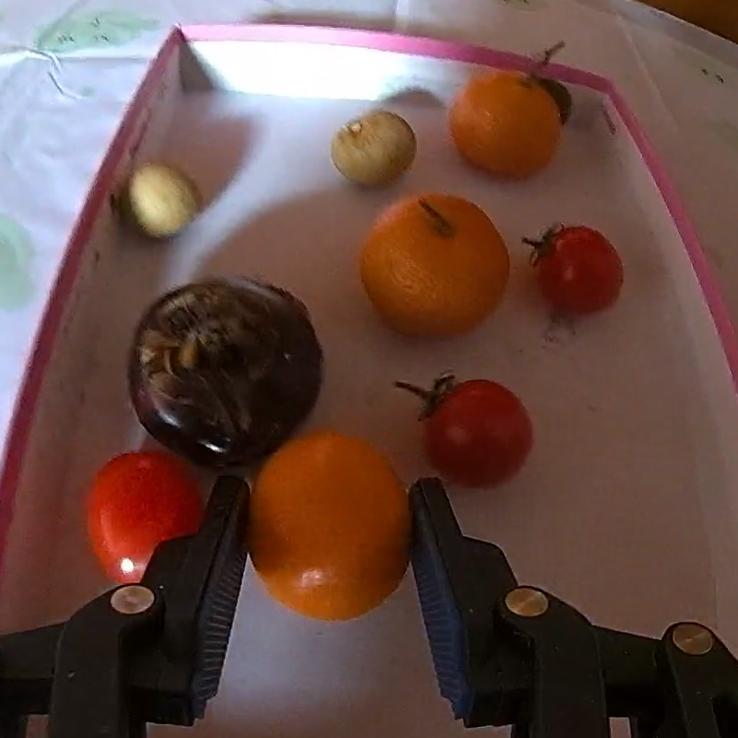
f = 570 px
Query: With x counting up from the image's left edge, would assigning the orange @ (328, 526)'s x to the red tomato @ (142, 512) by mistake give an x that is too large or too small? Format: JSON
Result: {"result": "too large"}
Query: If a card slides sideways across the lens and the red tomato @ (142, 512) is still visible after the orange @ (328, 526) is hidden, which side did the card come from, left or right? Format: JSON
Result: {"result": "right"}
